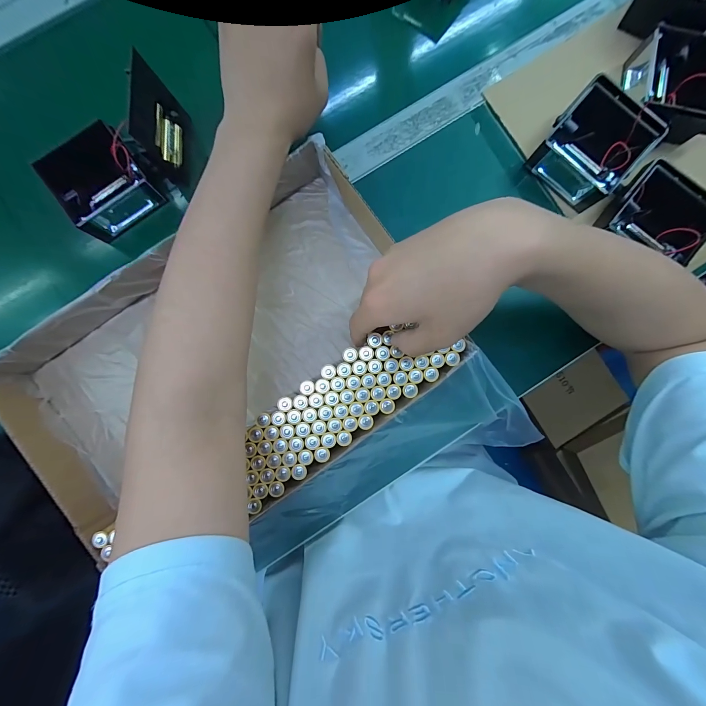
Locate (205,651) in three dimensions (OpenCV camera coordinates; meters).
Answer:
(-0.067, 0.135, 0.139)

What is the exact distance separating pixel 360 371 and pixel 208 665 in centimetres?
20.2

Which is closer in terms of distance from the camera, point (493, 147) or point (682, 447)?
point (682, 447)

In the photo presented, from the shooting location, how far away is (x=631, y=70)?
0.341 m

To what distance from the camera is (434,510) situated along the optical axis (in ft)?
1.117

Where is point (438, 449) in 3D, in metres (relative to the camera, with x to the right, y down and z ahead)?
(0.092, 0.104, 0.330)

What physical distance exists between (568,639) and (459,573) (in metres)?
0.088

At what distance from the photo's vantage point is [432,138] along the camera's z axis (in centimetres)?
35.1

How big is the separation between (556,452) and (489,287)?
89.5 cm

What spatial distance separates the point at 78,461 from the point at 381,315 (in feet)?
1.083

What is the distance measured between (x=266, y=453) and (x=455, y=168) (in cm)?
36.7

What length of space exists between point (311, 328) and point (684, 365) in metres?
0.318

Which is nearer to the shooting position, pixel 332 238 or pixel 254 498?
pixel 254 498

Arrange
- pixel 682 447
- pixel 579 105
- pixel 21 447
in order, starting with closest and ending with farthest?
pixel 682 447 → pixel 21 447 → pixel 579 105

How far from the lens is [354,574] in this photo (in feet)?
0.894

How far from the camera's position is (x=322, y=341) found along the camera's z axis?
326mm

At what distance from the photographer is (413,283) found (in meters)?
0.198

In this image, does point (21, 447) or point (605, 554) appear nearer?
point (605, 554)

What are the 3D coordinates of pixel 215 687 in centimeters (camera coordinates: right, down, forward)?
(-6.0, 14.6, 13.4)

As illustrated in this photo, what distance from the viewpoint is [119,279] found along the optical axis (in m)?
0.285

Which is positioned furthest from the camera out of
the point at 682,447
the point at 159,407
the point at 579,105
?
the point at 579,105

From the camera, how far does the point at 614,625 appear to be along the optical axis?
16.6cm

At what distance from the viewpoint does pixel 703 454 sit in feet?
0.665
